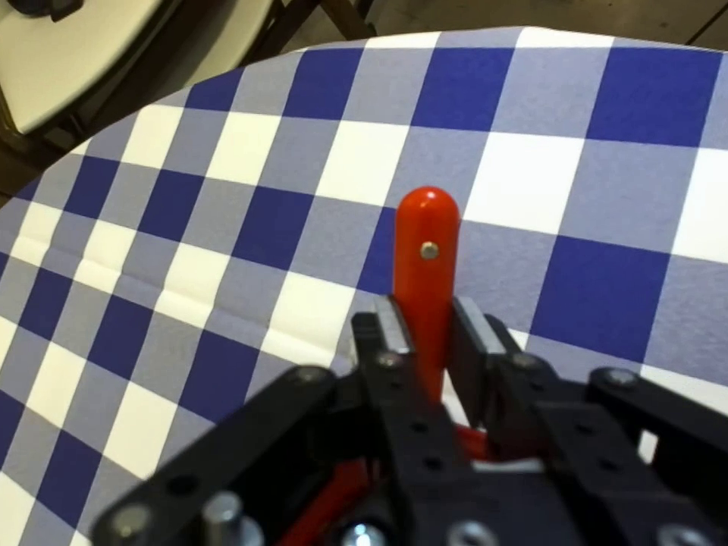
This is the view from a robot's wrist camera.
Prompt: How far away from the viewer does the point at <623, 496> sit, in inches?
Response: 3.3 inches

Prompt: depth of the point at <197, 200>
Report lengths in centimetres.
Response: 33.4 centimetres

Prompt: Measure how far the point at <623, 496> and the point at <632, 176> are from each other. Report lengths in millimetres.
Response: 181 millimetres

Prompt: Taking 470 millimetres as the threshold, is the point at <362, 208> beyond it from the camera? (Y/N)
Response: N

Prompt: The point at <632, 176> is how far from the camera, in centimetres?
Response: 23.5 centimetres

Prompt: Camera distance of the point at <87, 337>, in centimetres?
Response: 34.5 centimetres

